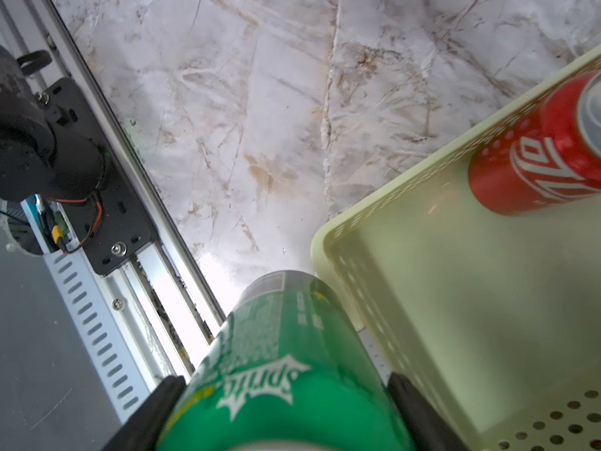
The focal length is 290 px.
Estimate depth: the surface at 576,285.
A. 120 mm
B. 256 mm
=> B.
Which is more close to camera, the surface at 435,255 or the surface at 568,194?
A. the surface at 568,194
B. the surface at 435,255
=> A.
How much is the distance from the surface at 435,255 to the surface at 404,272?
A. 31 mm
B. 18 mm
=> A.
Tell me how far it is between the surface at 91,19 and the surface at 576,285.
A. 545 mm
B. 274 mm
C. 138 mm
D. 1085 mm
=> A.
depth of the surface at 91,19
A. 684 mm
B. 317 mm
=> B.
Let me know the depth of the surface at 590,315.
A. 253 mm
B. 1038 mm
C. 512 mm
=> A.
